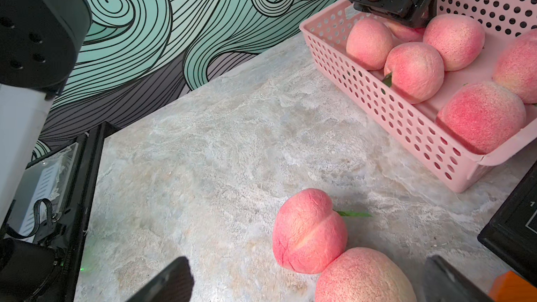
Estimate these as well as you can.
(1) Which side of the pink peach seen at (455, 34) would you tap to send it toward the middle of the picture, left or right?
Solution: Right
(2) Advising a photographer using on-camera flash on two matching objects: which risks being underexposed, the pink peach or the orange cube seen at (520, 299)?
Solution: The pink peach
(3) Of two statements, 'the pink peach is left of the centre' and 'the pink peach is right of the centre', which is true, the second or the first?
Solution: The second
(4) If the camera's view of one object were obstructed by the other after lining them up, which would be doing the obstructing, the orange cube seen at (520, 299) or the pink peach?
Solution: The orange cube
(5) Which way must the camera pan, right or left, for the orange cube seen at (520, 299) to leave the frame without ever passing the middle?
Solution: Left
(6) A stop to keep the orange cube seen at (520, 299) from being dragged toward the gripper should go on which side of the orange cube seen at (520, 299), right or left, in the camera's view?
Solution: Left
